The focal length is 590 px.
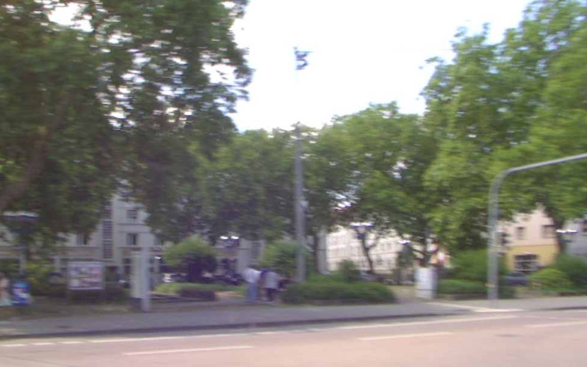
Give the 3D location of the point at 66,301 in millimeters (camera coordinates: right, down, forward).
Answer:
(-10611, 5230, 26320)

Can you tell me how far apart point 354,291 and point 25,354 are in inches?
722

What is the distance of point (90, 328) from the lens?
15.9m

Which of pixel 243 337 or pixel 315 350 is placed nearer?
pixel 315 350

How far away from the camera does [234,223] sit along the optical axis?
5137cm

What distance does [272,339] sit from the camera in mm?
14164

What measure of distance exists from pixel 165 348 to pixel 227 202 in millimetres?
42567

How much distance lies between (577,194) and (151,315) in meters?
30.3

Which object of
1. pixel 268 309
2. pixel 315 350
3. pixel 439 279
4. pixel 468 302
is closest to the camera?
pixel 315 350

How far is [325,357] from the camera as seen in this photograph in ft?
35.2

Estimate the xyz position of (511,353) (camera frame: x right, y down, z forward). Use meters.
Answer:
(4.02, 3.05, 11.37)

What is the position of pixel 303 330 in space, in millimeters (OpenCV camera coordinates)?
(291, 4057, 16944)

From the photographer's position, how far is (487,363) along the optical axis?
33.2 feet

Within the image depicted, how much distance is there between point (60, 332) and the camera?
15.4 metres

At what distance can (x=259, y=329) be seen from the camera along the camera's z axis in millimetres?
17168

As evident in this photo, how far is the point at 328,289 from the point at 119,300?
9.49 meters

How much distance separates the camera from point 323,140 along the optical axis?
200 ft

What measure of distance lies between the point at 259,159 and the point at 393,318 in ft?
128

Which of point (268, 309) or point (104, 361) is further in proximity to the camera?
point (268, 309)

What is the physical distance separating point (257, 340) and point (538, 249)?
67627 millimetres

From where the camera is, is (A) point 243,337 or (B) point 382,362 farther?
(A) point 243,337

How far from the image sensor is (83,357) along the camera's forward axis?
1034 cm

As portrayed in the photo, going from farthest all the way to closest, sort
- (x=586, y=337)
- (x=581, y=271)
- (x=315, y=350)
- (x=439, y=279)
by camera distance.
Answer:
(x=581, y=271) → (x=439, y=279) → (x=586, y=337) → (x=315, y=350)
